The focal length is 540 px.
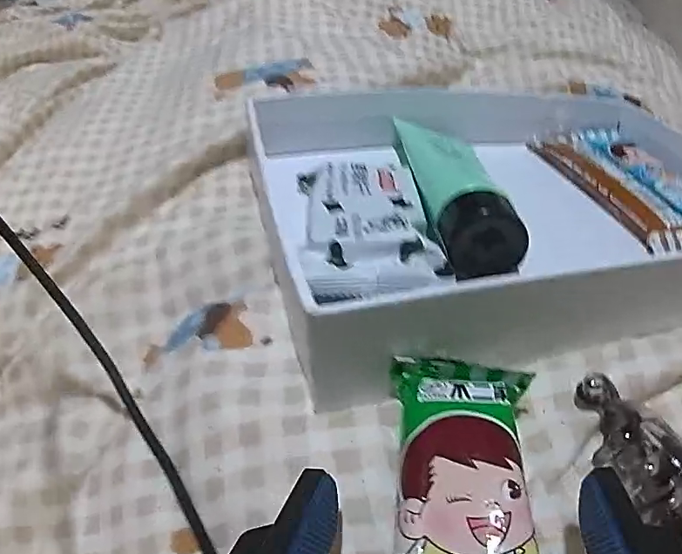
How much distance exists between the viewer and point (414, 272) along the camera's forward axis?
189 millimetres

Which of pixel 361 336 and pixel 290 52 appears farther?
pixel 290 52

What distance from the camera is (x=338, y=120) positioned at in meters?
0.300

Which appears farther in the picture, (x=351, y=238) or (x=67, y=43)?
(x=67, y=43)

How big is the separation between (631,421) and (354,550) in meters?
0.088

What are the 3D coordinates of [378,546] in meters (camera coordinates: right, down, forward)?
(0.007, 0.065, 0.118)

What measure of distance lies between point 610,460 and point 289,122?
239mm

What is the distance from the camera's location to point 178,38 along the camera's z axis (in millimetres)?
450

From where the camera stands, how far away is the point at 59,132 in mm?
355

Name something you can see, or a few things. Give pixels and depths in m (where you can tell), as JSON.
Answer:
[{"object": "green tube", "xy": [462, 179], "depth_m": 0.216}, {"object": "white box", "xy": [557, 318], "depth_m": 0.155}, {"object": "black cable", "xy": [88, 335]}]

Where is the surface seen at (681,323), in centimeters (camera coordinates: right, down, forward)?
(13.1, 1.5, 17.6)

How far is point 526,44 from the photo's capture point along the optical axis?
0.464 meters

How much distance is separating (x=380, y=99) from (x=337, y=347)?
201 mm

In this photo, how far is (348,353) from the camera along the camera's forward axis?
14.3 centimetres

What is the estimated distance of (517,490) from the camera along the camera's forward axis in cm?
11.6

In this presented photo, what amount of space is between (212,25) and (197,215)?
269 millimetres

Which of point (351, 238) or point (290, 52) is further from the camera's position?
point (290, 52)

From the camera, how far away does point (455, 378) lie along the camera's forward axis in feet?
0.473
